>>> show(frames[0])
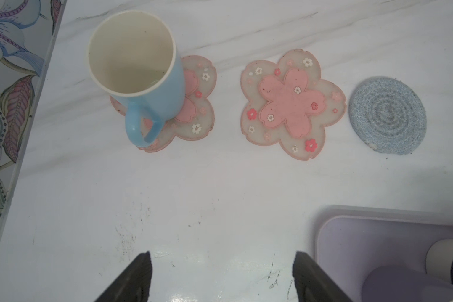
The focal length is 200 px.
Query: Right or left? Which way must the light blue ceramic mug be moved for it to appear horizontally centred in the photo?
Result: right
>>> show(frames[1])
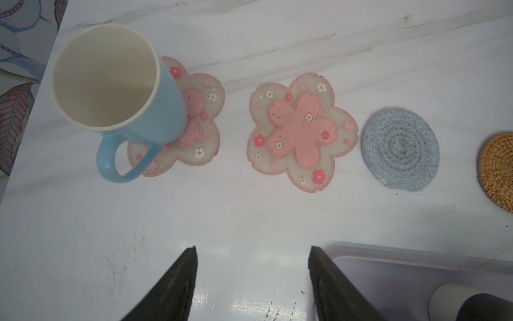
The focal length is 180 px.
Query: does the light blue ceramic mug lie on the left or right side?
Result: left
